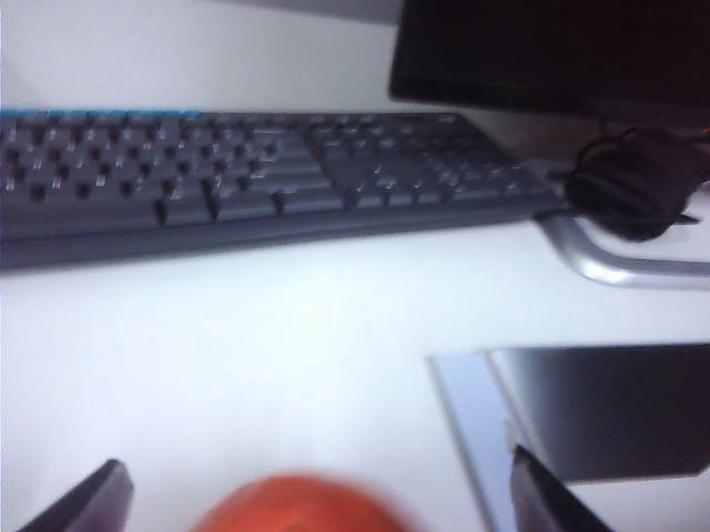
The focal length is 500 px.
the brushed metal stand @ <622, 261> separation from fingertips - 285 mm
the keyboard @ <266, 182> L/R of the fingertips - left
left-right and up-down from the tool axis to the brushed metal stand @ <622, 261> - 170 mm right; 71 mm down
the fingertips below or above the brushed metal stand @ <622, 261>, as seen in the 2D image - below
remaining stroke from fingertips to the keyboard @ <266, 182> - 209 mm
